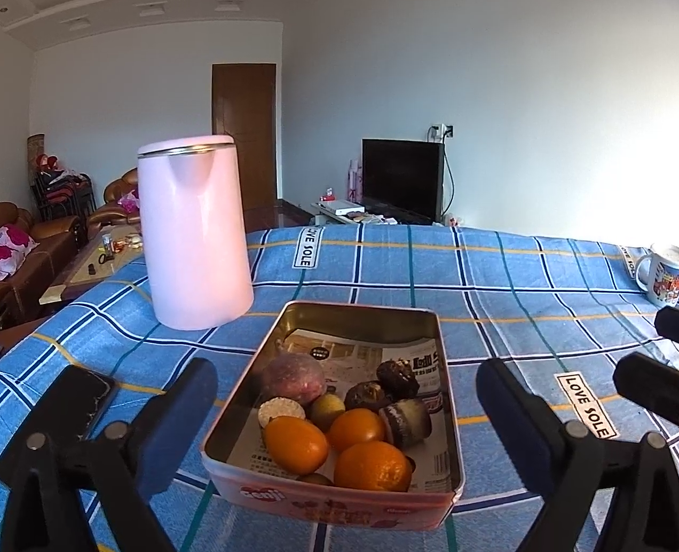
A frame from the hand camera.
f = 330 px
Operator: Find which of the tall pink kettle at (192, 237) and pixel (331, 529) lies farther from the camera.
A: pixel (331, 529) B: the tall pink kettle at (192, 237)
Robot: B
Operator: Find out if the black phone at (87, 397) is farther than 100 millimetres from the camera
A: No B: Yes
Robot: B
Operator: For this image, determine the depth of the purple round fruit at (293, 378).
A: 1741 millimetres B: 447 millimetres C: 226 millimetres D: 882 millimetres
Robot: C
Operator: Work out how far pixel (416, 119) is from the camera's viewpoint.
A: 1895 millimetres B: 2777 millimetres
Robot: A
